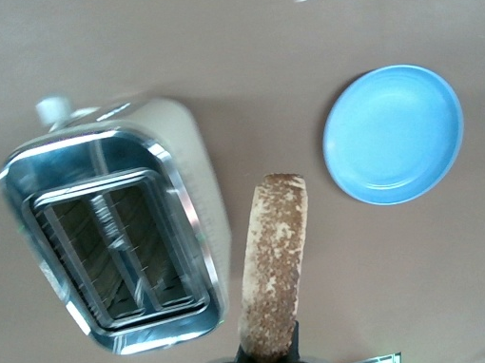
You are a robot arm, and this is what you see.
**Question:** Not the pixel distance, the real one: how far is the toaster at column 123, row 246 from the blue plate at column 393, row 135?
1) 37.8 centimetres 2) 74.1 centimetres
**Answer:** 1)

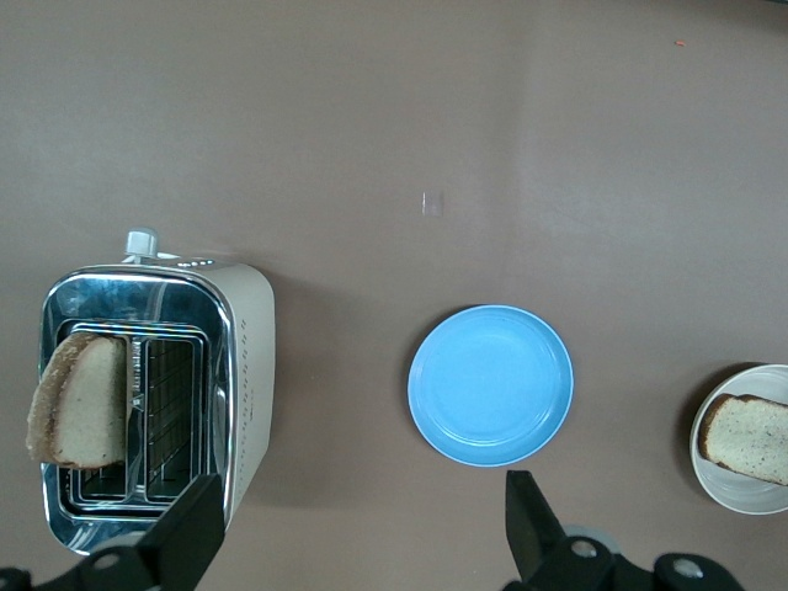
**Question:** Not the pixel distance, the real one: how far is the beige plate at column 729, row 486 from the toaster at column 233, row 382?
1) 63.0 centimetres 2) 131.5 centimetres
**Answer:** 1)

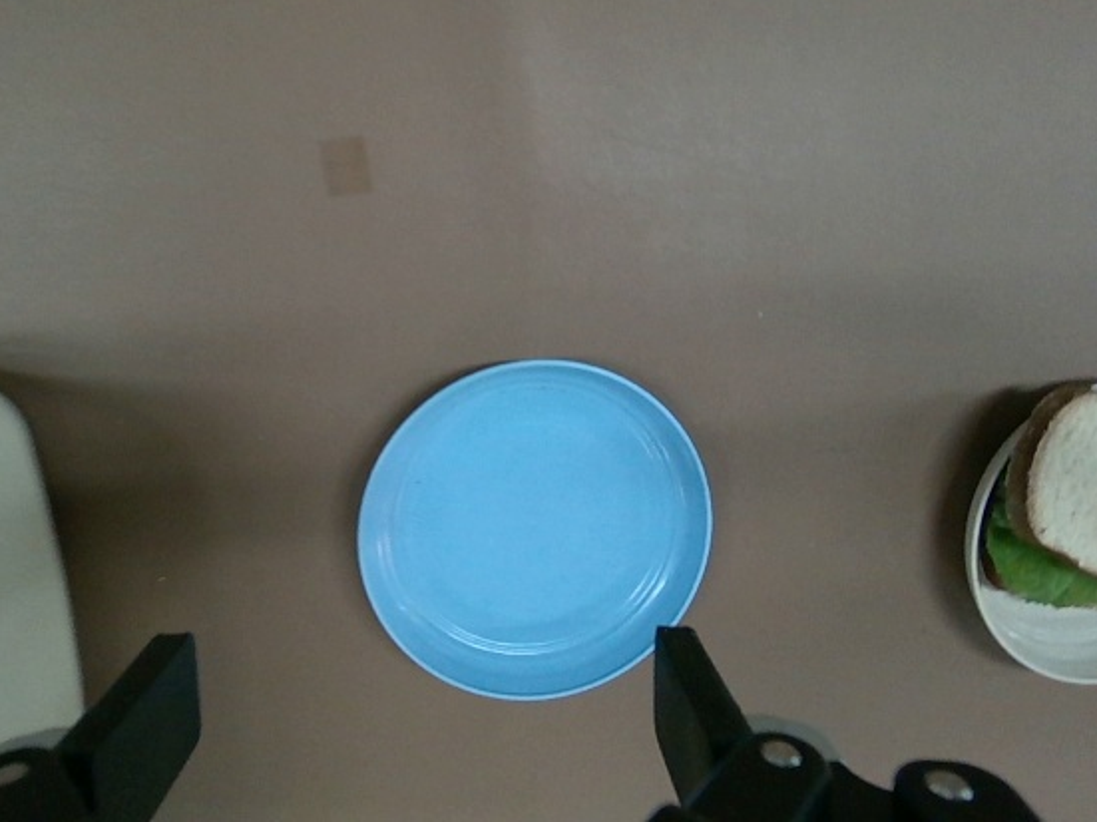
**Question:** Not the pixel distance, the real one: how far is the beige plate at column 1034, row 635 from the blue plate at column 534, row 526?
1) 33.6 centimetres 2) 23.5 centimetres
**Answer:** 1)

